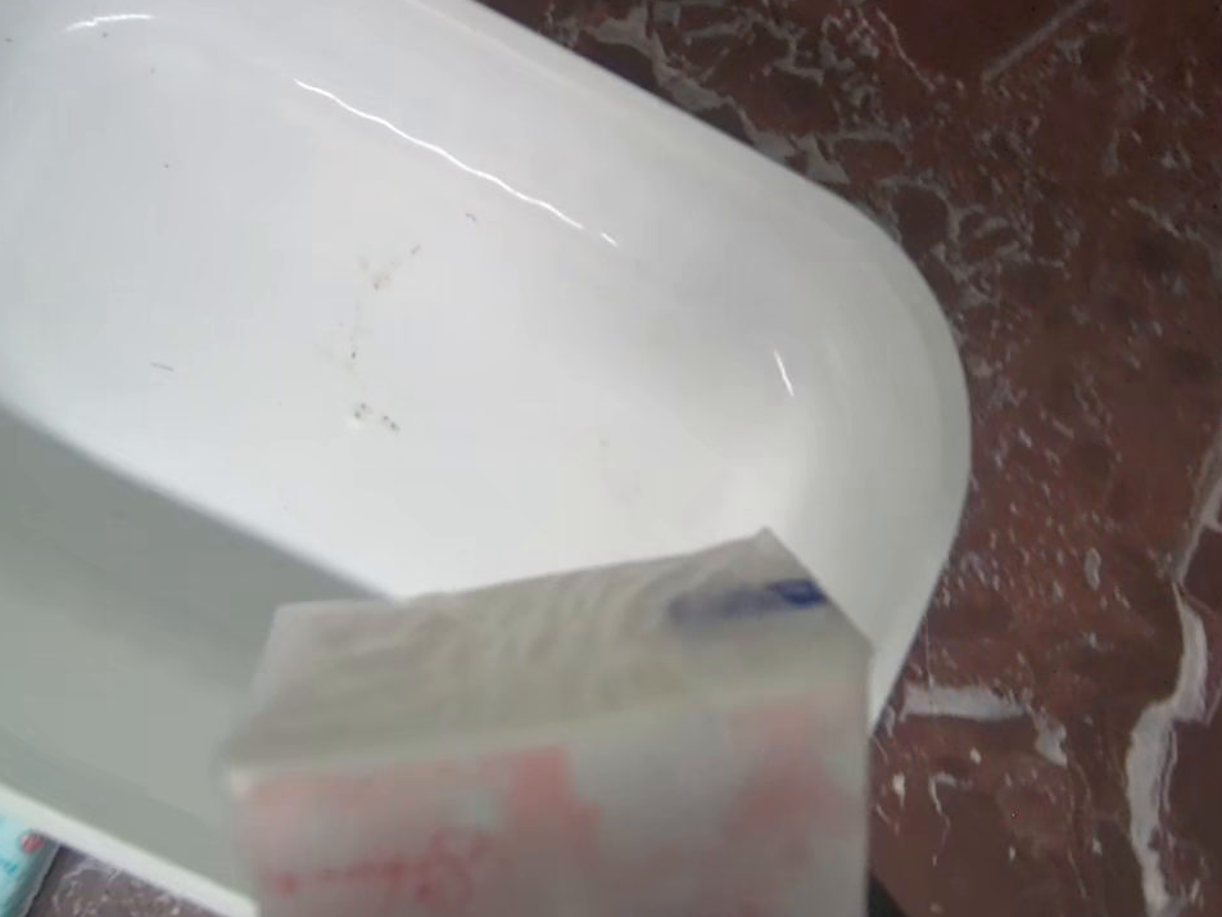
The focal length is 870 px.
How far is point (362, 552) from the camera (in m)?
0.221
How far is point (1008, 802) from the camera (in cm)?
23.9
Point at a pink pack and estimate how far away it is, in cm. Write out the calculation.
Location: (552, 777)
Edge pixels: (244, 860), (865, 860)
Apparent size = 865 - 244 = 621 px
Real size ~ 4.8 cm
Distance from the camera = focal length * real size / apparent size = 870 * 4.8 / 621 = 6.7 cm
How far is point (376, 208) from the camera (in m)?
0.218
